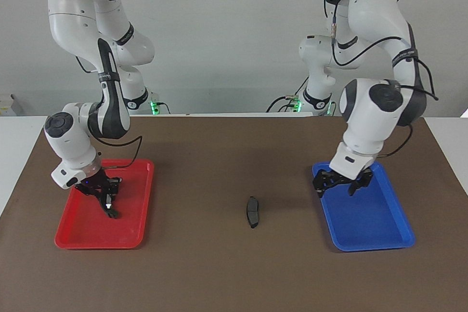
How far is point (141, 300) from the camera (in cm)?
82.0
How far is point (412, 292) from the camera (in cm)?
84.4
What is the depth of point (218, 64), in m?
1.767
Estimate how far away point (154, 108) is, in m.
1.367
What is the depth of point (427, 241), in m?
0.938
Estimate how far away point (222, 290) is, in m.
0.840
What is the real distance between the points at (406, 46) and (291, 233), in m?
0.588
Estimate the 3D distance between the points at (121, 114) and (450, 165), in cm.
118.0
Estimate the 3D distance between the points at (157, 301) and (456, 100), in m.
2.372
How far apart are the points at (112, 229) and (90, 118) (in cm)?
36.3
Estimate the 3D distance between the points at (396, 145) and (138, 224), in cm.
101.4
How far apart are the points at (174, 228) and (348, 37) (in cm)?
89.6
